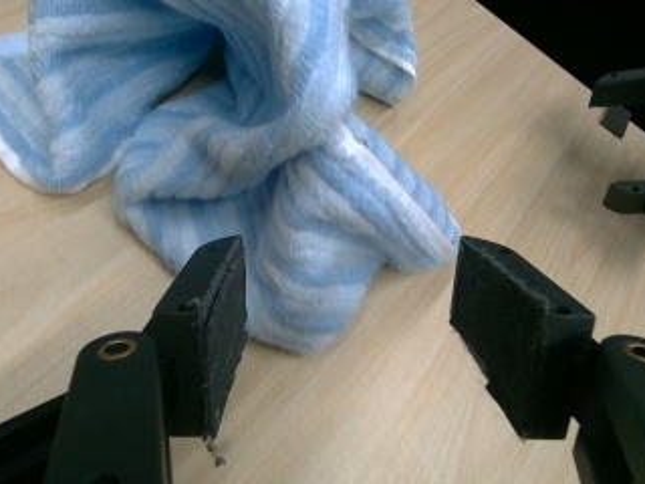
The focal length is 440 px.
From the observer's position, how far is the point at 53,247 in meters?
0.162

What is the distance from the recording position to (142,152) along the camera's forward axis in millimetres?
177

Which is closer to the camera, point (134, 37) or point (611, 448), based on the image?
point (611, 448)

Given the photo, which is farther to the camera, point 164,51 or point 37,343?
point 164,51

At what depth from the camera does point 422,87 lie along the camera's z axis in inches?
11.90

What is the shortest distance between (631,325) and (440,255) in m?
0.154

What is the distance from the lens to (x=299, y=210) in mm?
138

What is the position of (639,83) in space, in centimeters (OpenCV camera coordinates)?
(19.9, -9.9, 27.7)

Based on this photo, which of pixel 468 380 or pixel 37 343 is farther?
pixel 468 380

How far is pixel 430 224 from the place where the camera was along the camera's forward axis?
16.2 centimetres

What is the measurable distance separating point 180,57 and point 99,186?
7.5 cm

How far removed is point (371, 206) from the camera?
0.456 feet

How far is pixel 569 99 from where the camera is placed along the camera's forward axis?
36.3 cm

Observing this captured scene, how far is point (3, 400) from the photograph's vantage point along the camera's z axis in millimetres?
134

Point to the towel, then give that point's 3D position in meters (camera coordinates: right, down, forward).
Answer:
[289, 172], at (-0.011, -0.023, 0.144)

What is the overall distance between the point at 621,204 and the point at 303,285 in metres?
0.211

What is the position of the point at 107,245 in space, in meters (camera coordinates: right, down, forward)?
(-0.085, 0.001, 0.170)

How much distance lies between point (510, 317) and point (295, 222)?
0.076m
